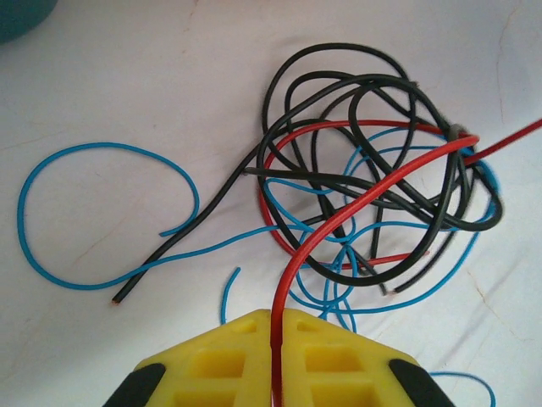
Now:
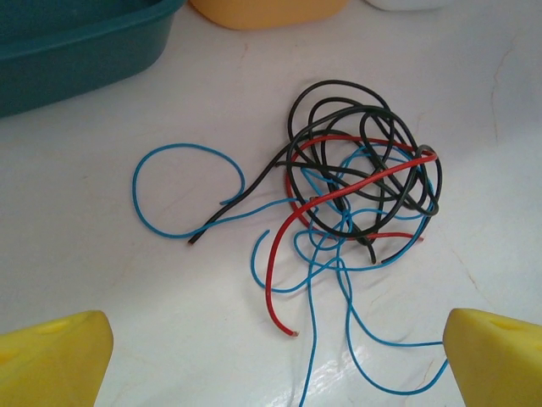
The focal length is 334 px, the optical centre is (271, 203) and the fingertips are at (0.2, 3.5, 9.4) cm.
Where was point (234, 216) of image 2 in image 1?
[187, 253]
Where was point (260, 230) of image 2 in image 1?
[228, 269]
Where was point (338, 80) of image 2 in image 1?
[336, 44]
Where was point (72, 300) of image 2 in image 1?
out of view
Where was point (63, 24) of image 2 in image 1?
out of view
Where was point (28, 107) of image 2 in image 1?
out of view
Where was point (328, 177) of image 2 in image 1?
[318, 188]
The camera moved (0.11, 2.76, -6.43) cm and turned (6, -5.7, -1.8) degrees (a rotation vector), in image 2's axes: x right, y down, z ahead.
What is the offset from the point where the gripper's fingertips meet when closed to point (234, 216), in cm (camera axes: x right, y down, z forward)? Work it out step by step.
Same point in image 1: (187, 253)
Lens distortion: small
Without the rotation = (187, 253) rotated by (-6, 5.7, 1.8) degrees = (218, 286)
Shift in y = 286 − 216 = 70 px
Pixels from centre = 286 − 203 = 83 px
Depth = (focal length × move down − pixels from centre × move ahead) / shift = (334 × 2.76 − 83 × (-6.43)) / 70 = (921.84 − (-533.69)) / 70 = 1455.53 / 70 = 20.8 cm
Right of the camera = (x − centre x) × depth / focal length = (234 − 271) × 20.8 / 334 = -2.3 cm
Down from the camera = (y − centre y) × depth / focal length = (216 − 203) × 20.8 / 334 = 0.8 cm
From the fingertips = (right, down, depth) − fingertips = (-2.3, 0.8, 20.8) − (0.2, 3.5, 9.4) = (-2.5, -2.7, 11.4) cm
Would the fingertips close on that exact spot? no
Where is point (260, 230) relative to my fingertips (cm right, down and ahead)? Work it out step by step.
Same point in image 1: (228, 269)
Lens distortion: small
Without the rotation = (228, 269) rotated by (-6, 5.7, 1.8) degrees = (258, 305)
Shift in y = 305 − 230 = 75 px
Pixels from centre = 305 − 203 = 102 px
Depth = (focal length × move down − pixels from centre × move ahead) / shift = (334 × 2.76 − 102 × (-6.43)) / 75 = (921.84 − (-655.86)) / 75 = 1577.7 / 75 = 21.0 cm
Right of the camera = (x − centre x) × depth / focal length = (260 − 271) × 21.0 / 334 = -0.7 cm
Down from the camera = (y − centre y) × depth / focal length = (230 − 203) × 21.0 / 334 = 1.7 cm
From the fingertips = (right, down, depth) − fingertips = (-0.7, 1.7, 21.0) − (0.2, 3.5, 9.4) = (-0.9, -1.8, 11.6) cm
Would the fingertips close on that exact spot? no
